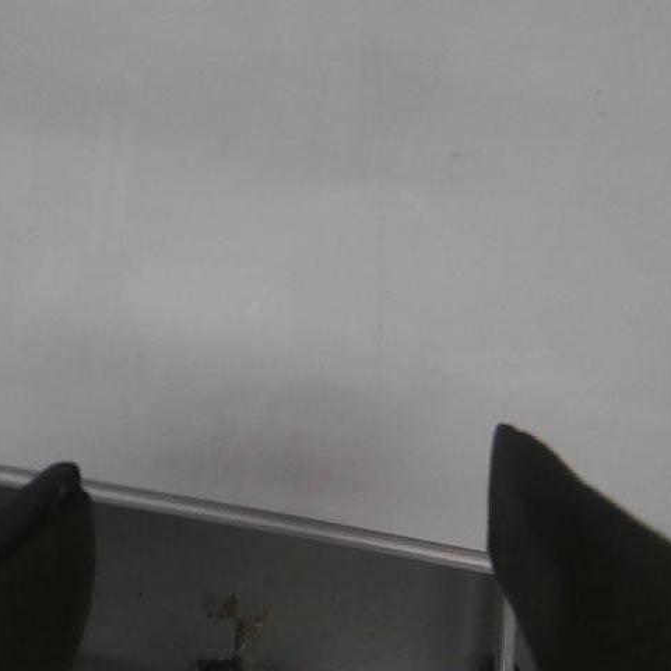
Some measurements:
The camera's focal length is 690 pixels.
Question: Say how far the tool tip is from the whiteboard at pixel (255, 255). Answer in meters.
Answer: 0.212

